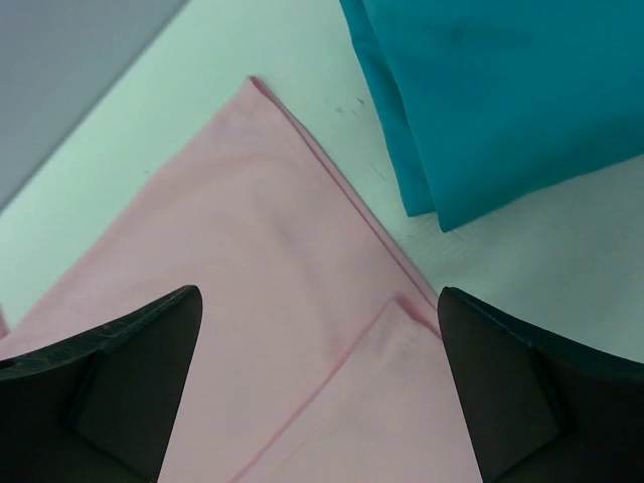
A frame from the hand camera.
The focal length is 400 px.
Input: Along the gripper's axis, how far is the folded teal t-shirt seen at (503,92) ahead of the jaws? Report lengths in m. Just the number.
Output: 0.105
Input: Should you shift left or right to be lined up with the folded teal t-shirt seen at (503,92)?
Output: right
